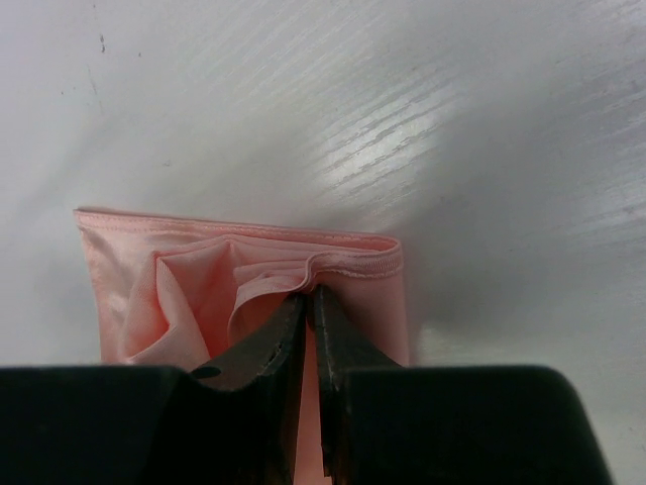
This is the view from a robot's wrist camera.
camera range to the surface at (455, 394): 3.2 centimetres
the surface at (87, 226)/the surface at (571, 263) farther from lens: the surface at (87, 226)
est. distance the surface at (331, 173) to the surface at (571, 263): 7.6 centimetres
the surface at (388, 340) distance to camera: 14.0 centimetres
